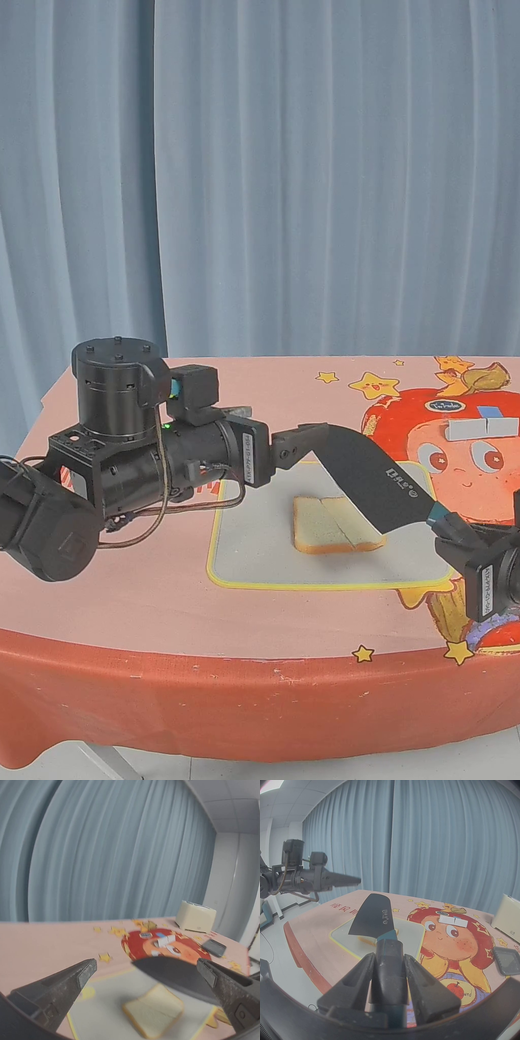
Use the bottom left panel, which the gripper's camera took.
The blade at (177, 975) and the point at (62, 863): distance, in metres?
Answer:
Straight line: 0.901 m.
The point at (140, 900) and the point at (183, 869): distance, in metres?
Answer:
Straight line: 0.951 m.
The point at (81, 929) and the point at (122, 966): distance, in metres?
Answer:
Straight line: 0.220 m.
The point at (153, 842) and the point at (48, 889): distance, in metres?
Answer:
Straight line: 1.101 m.
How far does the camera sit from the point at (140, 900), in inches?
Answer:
It's roughly 48.0 in from the lens.
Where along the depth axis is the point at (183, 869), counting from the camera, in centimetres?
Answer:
The depth is 154.0 cm.
